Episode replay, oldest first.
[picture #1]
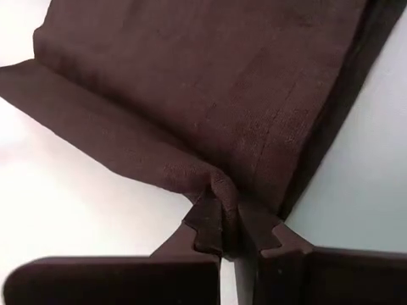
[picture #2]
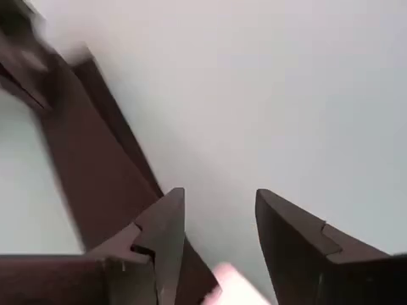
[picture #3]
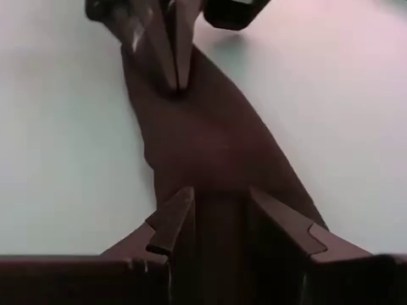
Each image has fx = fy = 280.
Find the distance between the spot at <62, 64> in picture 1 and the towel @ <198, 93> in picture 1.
about 12.9 cm
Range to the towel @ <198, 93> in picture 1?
about 14.7 cm
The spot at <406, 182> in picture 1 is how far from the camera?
about 10.1 cm
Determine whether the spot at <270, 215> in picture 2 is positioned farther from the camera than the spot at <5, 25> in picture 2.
no
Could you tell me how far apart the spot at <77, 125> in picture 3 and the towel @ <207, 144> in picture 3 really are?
about 8.0 cm
